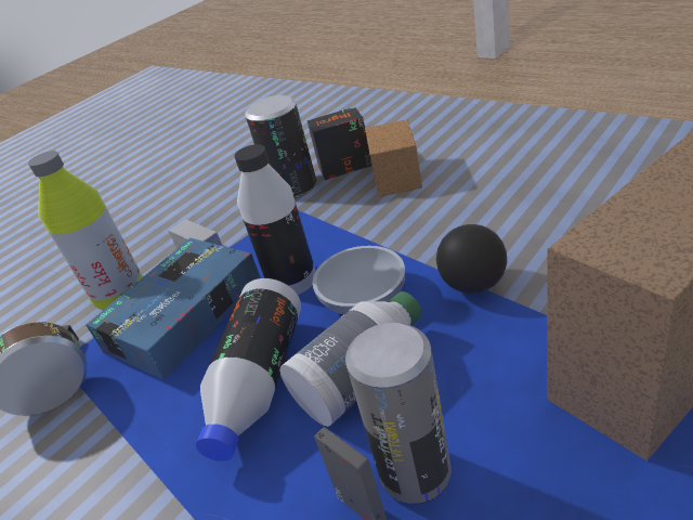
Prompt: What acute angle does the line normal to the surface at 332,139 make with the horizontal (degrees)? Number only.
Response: 0

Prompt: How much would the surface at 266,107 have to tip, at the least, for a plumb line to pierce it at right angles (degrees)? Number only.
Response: 0

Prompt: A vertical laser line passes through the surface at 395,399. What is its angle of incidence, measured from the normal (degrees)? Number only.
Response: 90

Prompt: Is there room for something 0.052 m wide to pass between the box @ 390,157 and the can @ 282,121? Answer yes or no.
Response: yes

